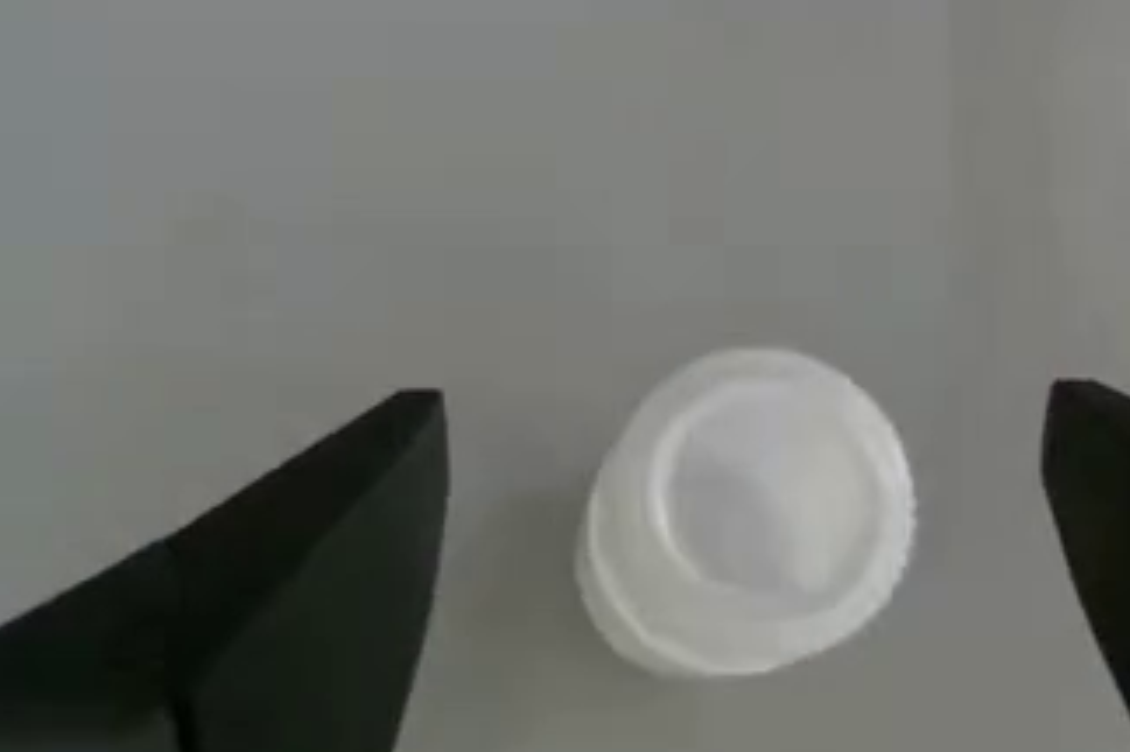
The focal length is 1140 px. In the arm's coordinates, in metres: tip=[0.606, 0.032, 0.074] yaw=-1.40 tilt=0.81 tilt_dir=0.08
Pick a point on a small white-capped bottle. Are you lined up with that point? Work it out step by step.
Small white-capped bottle: at (746, 512)
Spot straight below the gripper: (770, 442)
Gap right in the picture ≈ -0.003 m
Gap up in the picture ≈ -0.008 m
Picture right, in the arm's axes = (cos(yaw), sin(yaw)) = (cos(-1.40), sin(-1.40)) = (0.170, -0.985)
Picture up, in the arm's axes = (-sin(yaw), cos(yaw)) = (0.985, 0.170)
Move = gap right * picture right + gap up * picture up = -0.003 * (0.170, -0.985) + (-0.008) * (0.985, 0.170) = (-0.008, 0.002) m
Target = tip + move = (0.606, 0.032) + (-0.008, 0.002) = (0.598, 0.034) m
Length of the move = sqrt((-0.008)^2 + 0.002^2) = 0.008 m
Lined up (within 0.02 m)? 0.008 < 0.02, so yes
